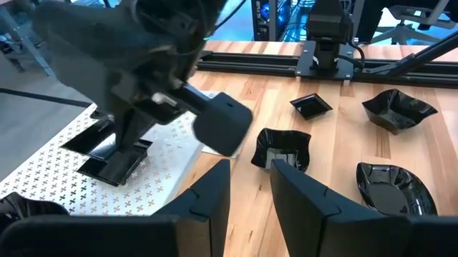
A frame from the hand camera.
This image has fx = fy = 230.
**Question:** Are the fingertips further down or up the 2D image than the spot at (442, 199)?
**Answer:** up

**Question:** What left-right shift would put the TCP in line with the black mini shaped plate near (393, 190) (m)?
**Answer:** 0.215 right

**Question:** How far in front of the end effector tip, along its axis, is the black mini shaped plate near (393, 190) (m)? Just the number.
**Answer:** 0.174

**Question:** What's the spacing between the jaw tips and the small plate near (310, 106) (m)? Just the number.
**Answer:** 0.407

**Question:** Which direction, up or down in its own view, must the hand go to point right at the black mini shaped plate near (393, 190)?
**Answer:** down

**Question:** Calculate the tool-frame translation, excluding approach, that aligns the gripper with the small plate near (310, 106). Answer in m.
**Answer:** 0.154 right, 0.060 down

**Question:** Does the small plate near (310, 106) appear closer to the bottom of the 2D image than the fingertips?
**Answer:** no

